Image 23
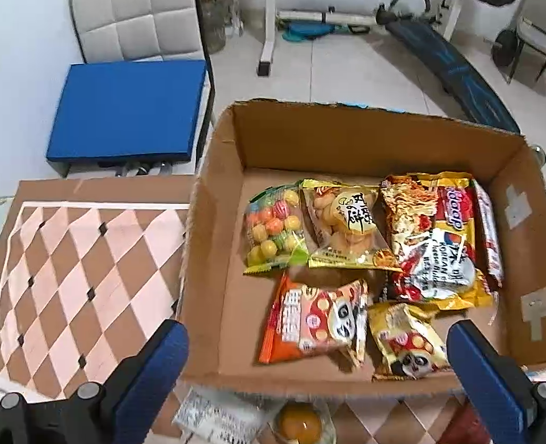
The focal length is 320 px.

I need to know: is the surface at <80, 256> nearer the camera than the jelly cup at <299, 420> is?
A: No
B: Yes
A
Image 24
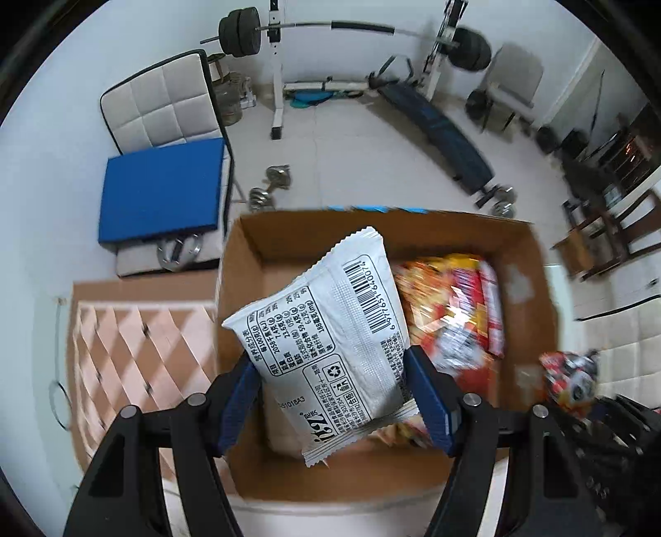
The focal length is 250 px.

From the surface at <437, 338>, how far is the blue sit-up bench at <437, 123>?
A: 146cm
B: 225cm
A
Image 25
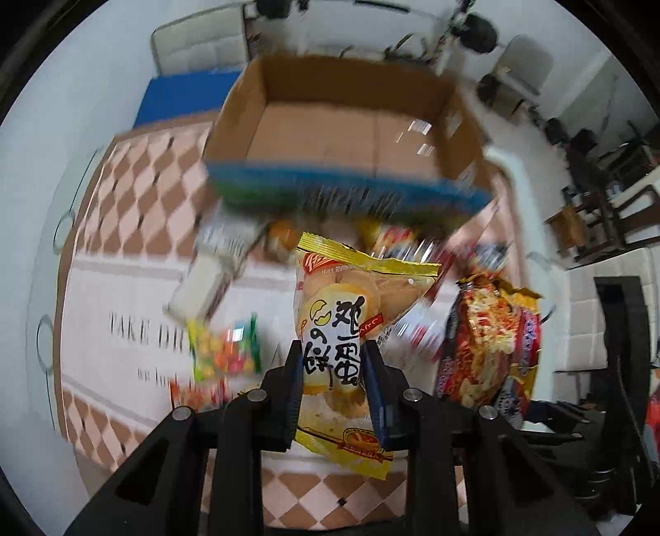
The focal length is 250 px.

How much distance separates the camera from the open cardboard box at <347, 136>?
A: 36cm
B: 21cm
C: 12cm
A
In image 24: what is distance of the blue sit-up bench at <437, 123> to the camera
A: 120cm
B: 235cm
A
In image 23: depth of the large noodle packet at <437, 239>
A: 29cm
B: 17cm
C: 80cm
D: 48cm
A
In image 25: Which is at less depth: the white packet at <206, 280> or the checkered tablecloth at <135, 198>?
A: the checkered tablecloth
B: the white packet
B
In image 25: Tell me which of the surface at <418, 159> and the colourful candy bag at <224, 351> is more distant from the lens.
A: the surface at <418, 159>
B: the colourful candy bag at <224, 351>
A
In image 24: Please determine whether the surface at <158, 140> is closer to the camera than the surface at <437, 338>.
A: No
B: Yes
A
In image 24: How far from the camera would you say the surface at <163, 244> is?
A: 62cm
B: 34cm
A
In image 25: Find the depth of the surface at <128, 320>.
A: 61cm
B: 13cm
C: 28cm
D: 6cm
C
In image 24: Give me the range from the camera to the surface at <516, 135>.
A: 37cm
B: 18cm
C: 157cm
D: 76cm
C
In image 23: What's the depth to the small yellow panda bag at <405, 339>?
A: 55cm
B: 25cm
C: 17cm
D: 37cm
B
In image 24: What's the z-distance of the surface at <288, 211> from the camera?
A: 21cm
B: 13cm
A
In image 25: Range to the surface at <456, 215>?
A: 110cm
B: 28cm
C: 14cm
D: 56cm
B
